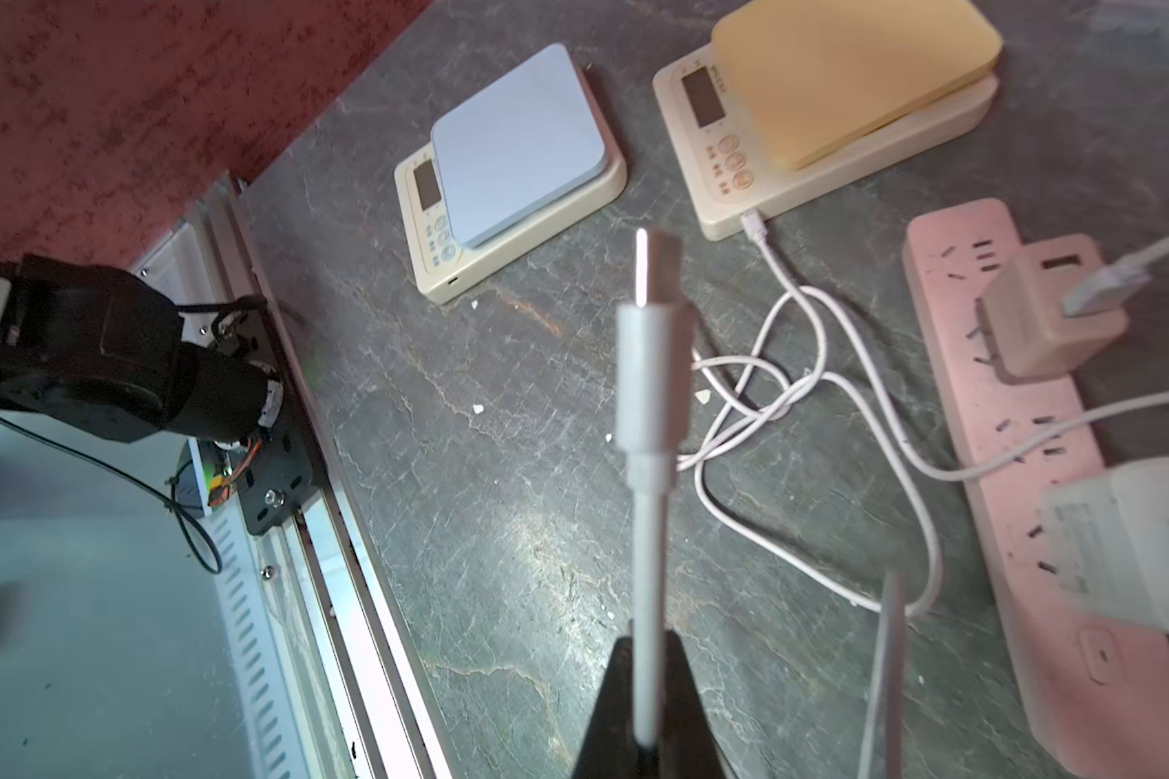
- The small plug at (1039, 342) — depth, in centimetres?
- I'd say 17.4 cm.
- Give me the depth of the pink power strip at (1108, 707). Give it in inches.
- 6.7 in, roughly.
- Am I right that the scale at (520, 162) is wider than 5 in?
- yes
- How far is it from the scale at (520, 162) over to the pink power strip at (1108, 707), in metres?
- Looks like 0.403 m.
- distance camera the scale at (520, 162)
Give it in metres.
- Approximately 0.334 m.
